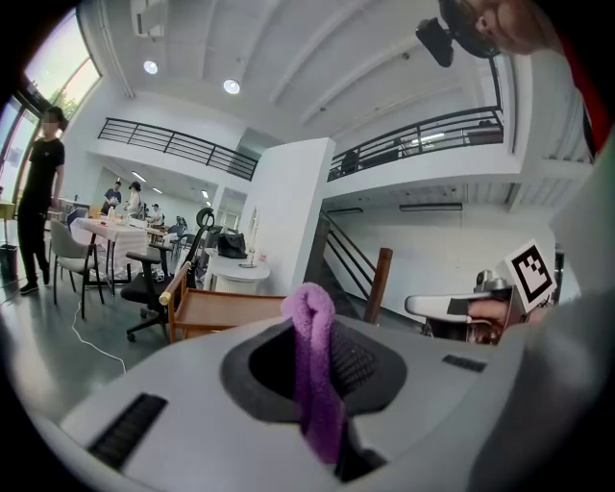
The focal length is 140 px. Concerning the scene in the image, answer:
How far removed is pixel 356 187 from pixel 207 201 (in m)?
4.964

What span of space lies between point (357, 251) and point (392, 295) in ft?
4.825

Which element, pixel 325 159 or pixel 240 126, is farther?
pixel 240 126

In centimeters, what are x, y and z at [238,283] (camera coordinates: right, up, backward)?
(-43.6, -23.9, -83.6)

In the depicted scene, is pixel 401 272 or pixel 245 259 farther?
pixel 401 272

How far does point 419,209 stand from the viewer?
2331 mm

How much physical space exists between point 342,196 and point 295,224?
7.541ft

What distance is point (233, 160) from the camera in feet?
13.727

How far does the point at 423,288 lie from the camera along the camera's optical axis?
2379mm

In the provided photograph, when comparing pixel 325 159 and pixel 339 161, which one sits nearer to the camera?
pixel 325 159

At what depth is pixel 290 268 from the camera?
44.00 inches

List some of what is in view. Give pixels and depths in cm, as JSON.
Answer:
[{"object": "cloth", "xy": [315, 371], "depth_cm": 7.9}, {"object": "cart", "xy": [226, 309], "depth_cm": 54.9}]

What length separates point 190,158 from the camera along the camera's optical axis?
3.254 metres

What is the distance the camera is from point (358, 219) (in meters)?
3.988

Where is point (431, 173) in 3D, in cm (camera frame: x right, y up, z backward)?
(169.5, 99.8, -151.8)

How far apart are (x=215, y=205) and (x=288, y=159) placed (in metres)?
3.242

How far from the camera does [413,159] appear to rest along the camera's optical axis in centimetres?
175.1

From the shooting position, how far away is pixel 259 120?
416.0cm
